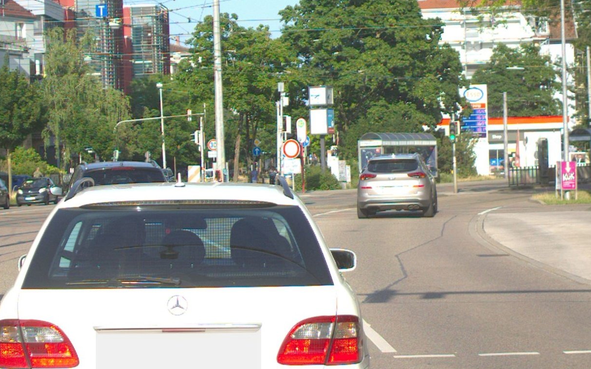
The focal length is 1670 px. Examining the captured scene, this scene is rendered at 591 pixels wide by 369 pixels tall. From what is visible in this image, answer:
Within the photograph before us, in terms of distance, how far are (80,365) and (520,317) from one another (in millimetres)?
10114

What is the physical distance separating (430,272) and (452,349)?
8948 millimetres

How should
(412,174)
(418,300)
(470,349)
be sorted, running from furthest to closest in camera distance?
(412,174), (418,300), (470,349)

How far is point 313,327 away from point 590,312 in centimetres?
1035

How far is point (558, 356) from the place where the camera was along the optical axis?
43.7ft

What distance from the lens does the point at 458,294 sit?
1939cm

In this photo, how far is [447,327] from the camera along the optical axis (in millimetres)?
15705

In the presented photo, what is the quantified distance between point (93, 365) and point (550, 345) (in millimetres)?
7785

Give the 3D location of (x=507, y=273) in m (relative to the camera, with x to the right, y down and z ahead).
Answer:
(2.82, 1.19, 22.28)

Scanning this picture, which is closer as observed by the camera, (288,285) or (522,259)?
(288,285)

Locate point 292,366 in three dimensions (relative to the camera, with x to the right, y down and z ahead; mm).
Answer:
(-14, 747, 6889)

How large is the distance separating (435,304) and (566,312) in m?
1.70

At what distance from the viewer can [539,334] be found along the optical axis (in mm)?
14970

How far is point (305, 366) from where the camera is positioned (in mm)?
6966

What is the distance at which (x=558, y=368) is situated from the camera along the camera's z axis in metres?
12.6

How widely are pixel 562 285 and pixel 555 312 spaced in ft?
10.5

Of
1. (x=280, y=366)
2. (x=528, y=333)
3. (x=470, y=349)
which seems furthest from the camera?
(x=528, y=333)

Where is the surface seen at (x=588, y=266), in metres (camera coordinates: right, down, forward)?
(4.07, 1.13, 23.33)

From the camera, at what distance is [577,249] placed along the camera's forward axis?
26774 mm

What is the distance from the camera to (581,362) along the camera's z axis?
12923 mm

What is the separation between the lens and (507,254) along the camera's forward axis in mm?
26811

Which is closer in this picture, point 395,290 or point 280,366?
point 280,366

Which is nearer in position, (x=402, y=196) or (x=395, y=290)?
(x=395, y=290)
